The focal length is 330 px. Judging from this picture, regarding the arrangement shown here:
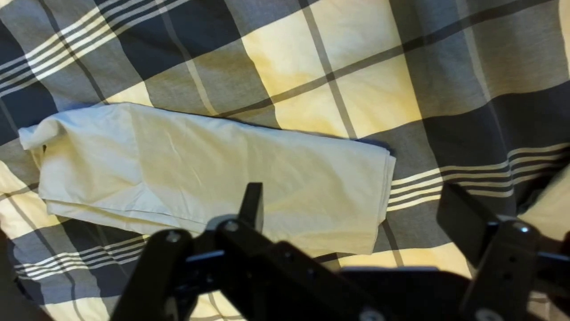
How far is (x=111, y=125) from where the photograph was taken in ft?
1.45

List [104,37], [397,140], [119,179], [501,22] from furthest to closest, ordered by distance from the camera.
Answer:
[119,179] > [104,37] > [397,140] > [501,22]

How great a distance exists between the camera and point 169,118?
0.43m

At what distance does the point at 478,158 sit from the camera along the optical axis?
1.117 ft

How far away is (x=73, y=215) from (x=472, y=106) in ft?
1.87

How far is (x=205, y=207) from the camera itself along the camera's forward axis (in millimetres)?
459

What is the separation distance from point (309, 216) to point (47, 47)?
16.51 inches

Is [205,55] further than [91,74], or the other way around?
[91,74]

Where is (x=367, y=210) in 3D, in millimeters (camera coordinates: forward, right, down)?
(370, 90, 55)

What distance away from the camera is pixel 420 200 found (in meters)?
0.38

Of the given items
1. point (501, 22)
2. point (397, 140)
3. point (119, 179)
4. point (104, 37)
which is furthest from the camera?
point (119, 179)

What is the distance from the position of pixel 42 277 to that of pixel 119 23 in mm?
534

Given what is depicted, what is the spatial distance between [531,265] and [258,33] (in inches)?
13.24

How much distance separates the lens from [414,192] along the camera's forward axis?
379 millimetres

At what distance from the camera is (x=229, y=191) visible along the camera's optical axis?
0.44 meters

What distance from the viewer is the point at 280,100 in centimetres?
38.5

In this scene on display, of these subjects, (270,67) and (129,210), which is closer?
(270,67)

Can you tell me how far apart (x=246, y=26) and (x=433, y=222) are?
312mm

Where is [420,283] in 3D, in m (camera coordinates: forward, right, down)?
(0.091, 0.037, 0.034)

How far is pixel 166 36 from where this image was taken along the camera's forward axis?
1.287 ft

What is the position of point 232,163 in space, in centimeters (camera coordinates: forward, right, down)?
(42.5, -7.2, 0.3)

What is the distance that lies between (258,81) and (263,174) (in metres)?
0.11

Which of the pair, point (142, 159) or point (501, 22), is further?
point (142, 159)
